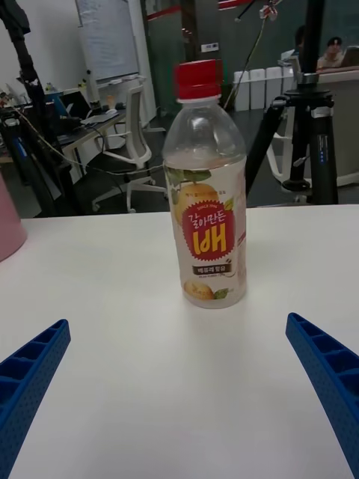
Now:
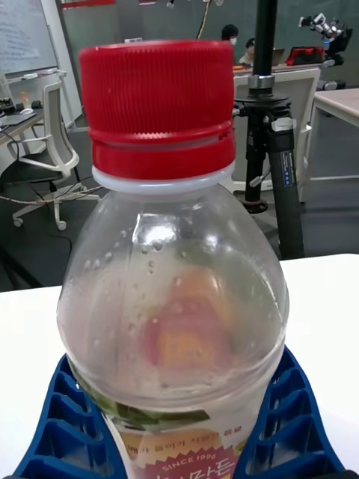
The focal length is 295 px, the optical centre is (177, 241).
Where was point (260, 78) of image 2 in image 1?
[305, 75]
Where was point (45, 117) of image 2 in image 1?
[127, 116]
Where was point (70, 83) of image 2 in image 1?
[148, 87]
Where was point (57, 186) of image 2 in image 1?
[131, 178]
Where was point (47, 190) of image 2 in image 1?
[122, 181]
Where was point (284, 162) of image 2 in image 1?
[320, 143]
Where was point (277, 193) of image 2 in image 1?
[313, 169]
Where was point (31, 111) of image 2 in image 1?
[114, 111]
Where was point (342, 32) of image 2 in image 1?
out of view
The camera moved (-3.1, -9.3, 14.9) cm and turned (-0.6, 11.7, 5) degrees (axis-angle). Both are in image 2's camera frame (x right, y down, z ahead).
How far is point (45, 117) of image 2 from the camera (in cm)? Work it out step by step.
Same point in image 1: (127, 116)
Lens distortion: small
Corrected for the turn = (127, 116) rotated by (0.6, -11.7, -5) degrees = (50, 112)
Disparity in x = 50 - 45 = 5 px, too small to triangulate
Estimated depth ~ 184.4 cm
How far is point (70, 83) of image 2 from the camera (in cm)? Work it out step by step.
Same point in image 1: (148, 87)
Lens distortion: small
Corrected for the turn = (148, 87) rotated by (0.6, -11.7, -5) degrees = (70, 82)
Disparity in y = 82 - 83 = -1 px, too small to triangulate
Estimated depth ~ 524.9 cm
